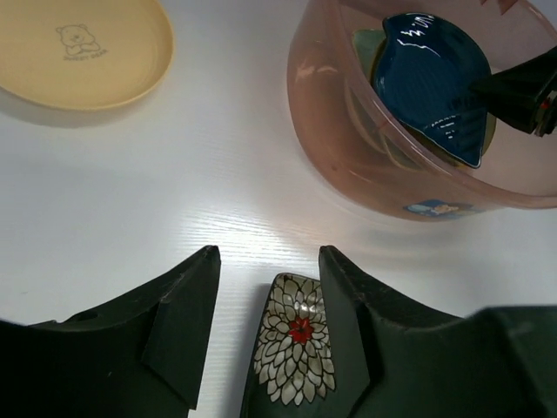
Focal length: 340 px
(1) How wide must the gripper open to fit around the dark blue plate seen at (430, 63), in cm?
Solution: approx. 13.4 cm
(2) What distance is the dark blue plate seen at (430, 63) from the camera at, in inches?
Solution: approx. 16.5 in
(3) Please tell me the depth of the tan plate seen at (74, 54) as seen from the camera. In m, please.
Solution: approx. 0.351 m
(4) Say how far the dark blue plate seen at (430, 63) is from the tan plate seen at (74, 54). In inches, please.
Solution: approx. 16.0 in
